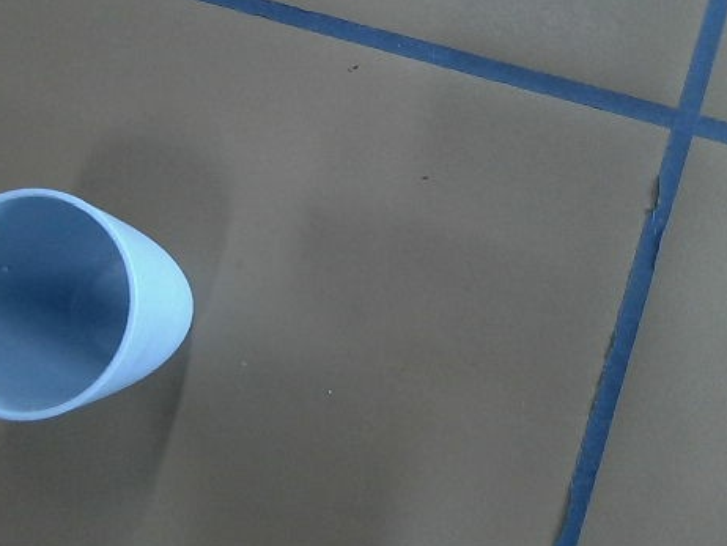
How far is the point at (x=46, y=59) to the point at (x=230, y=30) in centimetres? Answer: 9.4 centimetres
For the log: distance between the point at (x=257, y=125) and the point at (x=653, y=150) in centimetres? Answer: 18.8 centimetres
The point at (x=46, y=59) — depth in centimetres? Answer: 36.2 centimetres
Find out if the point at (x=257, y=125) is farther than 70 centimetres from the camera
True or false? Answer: false
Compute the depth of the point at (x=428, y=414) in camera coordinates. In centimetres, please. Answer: 33.8 centimetres
